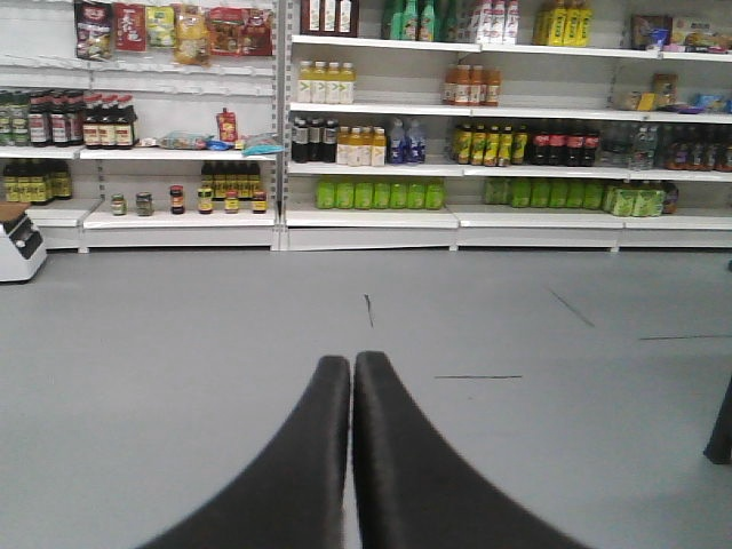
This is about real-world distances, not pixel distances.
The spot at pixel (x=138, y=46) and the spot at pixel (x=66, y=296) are 131 cm apart.
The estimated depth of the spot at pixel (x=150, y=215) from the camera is 282 cm.
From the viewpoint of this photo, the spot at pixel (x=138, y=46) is 282 cm away.
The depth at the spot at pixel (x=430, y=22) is 267 cm.
